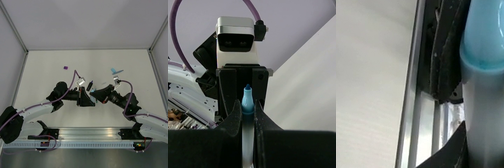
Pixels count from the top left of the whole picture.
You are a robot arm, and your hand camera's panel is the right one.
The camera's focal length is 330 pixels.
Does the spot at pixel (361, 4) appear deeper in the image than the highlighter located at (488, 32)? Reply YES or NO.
YES
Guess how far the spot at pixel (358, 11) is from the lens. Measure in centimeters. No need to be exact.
43 centimeters or so.
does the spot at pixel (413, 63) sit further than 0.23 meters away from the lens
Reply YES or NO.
YES
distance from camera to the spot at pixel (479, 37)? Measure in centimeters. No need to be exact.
It's 7 centimeters away.
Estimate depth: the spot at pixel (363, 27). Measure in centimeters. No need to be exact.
43 centimeters or so.
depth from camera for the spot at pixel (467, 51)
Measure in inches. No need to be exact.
Roughly 3 inches from the viewpoint.
